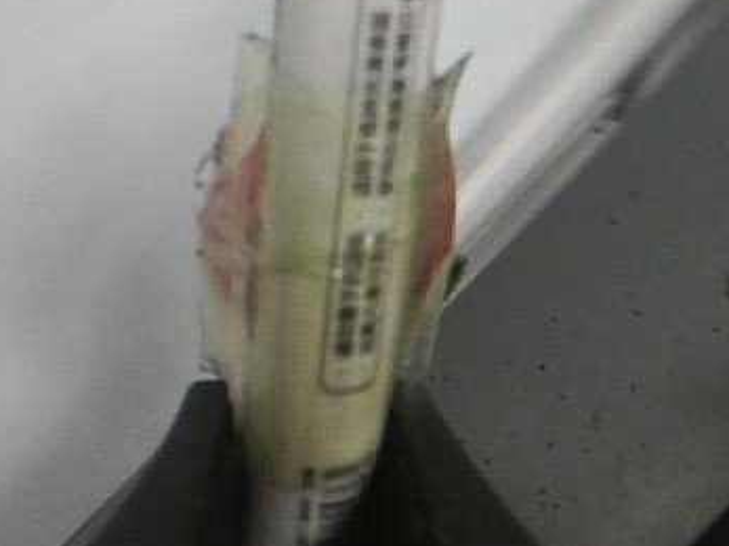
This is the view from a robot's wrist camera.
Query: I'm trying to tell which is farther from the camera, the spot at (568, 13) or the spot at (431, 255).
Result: the spot at (568, 13)
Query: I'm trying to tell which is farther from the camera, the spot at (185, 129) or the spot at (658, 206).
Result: the spot at (658, 206)
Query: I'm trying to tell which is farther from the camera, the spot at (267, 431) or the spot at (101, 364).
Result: the spot at (101, 364)
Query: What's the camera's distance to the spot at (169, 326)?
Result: about 8.5 inches
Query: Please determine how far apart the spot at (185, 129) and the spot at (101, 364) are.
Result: about 2.0 inches
